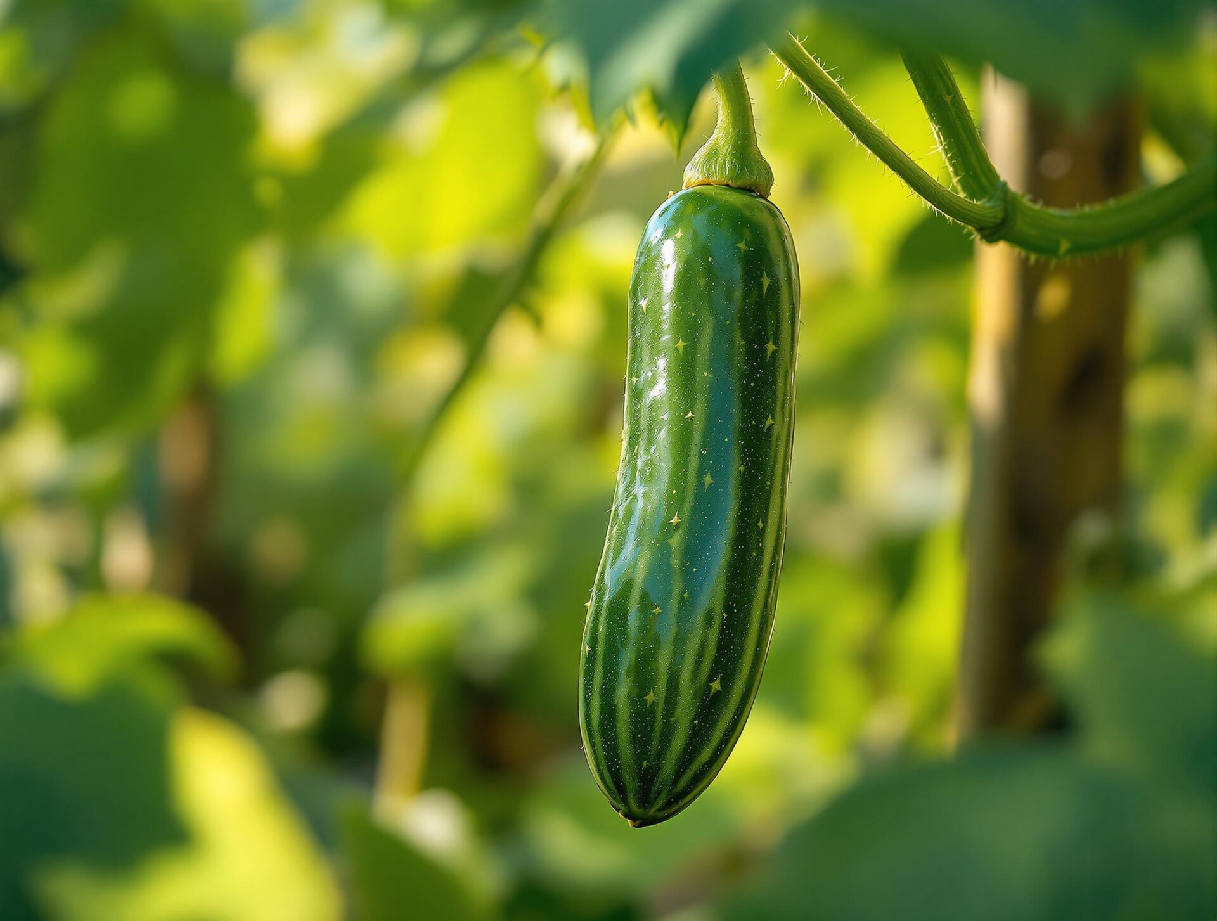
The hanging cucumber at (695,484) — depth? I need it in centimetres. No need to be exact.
41
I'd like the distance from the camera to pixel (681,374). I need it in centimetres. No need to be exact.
42
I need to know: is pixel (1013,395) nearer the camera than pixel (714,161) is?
Nope
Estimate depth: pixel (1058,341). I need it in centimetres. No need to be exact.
61
